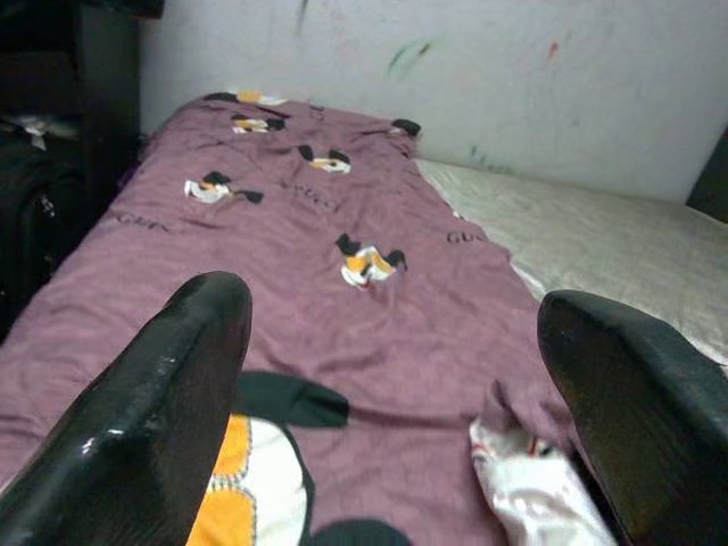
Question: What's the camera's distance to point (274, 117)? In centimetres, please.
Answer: Roughly 116.2 centimetres from the viewpoint.

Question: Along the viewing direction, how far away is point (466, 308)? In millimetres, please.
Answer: 587 millimetres, roughly.

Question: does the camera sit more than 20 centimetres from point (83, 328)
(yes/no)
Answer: Yes

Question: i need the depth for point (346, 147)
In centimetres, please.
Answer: Around 115.1 centimetres.

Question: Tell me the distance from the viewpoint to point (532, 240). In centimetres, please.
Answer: Roughly 95.5 centimetres from the viewpoint.

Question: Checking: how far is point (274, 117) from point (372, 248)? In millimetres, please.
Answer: It's about 636 millimetres.

